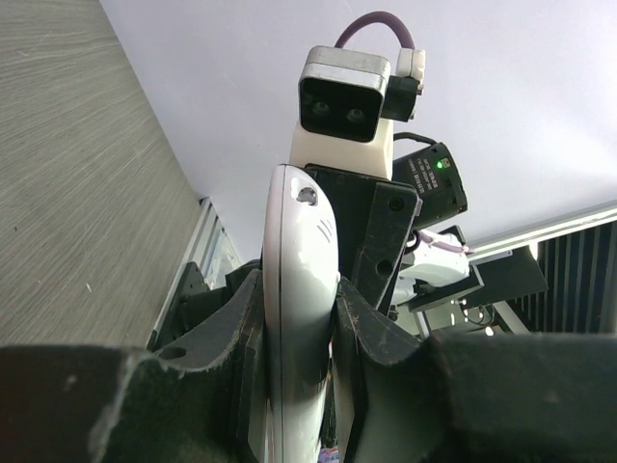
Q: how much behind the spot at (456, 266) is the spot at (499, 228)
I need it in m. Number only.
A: 0.375
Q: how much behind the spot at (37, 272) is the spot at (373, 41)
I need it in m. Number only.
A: 0.329
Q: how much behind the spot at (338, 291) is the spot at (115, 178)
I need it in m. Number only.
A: 0.320
